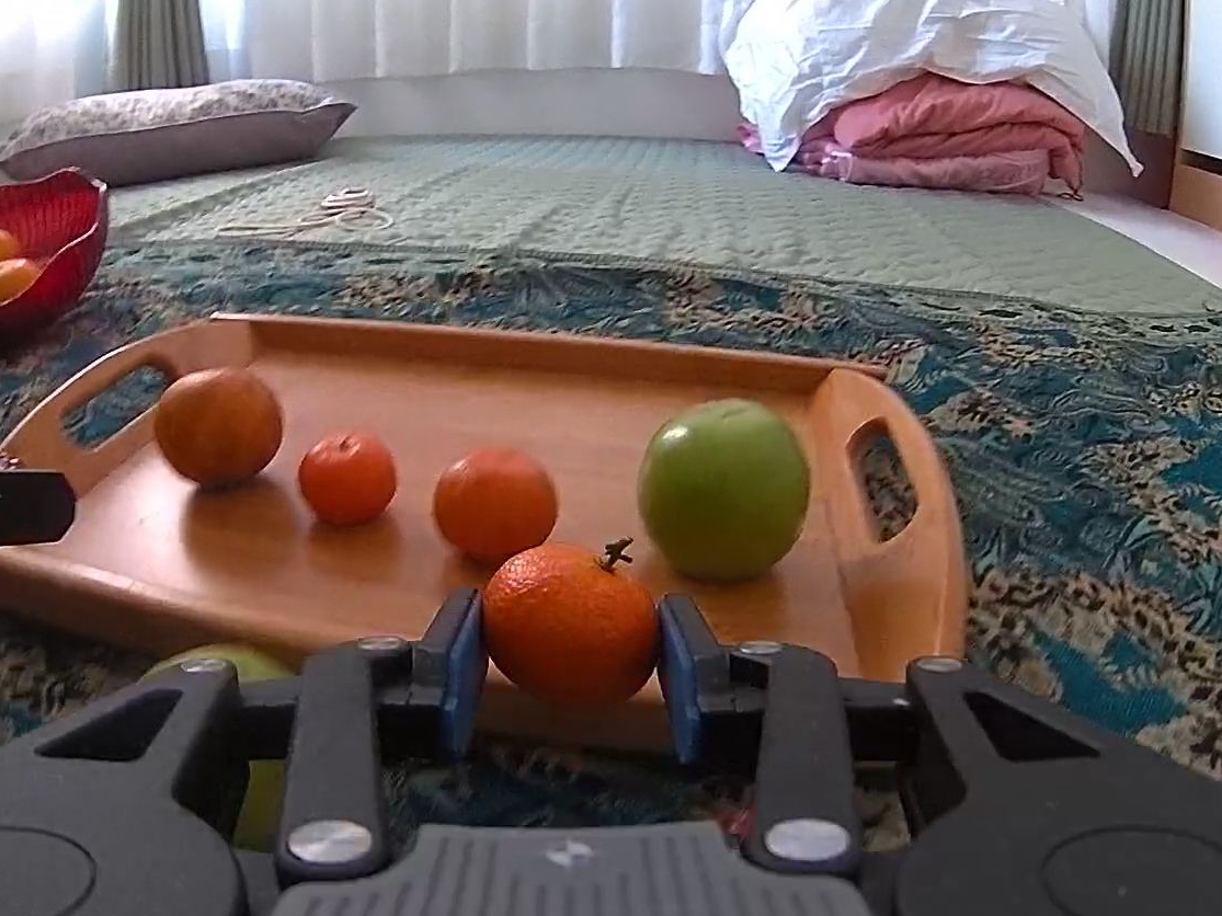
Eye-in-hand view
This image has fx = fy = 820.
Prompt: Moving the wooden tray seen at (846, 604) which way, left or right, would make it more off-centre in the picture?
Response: Right

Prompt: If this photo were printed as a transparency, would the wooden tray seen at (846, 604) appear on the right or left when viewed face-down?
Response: Left

